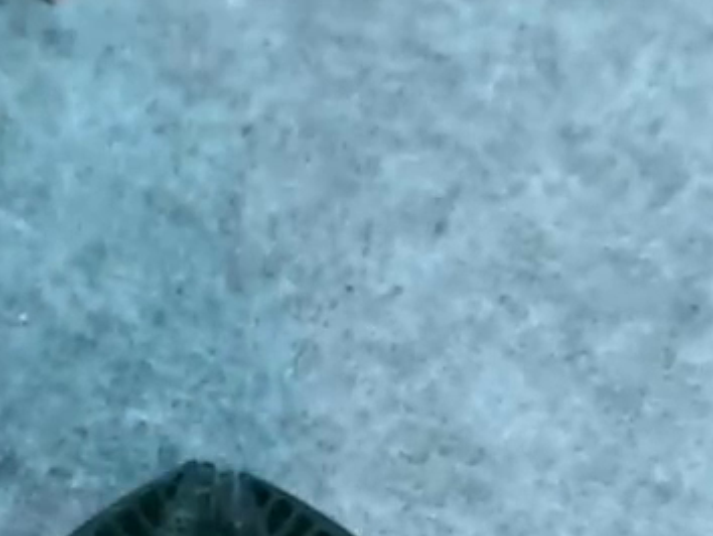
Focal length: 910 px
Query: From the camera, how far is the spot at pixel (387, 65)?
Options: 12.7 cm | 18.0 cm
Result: 12.7 cm
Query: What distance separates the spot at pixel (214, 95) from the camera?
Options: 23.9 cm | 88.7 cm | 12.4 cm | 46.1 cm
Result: 12.4 cm
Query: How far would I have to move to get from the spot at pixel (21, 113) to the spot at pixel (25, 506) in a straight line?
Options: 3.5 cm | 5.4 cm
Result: 5.4 cm
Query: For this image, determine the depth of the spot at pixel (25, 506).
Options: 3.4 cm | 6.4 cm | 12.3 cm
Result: 12.3 cm
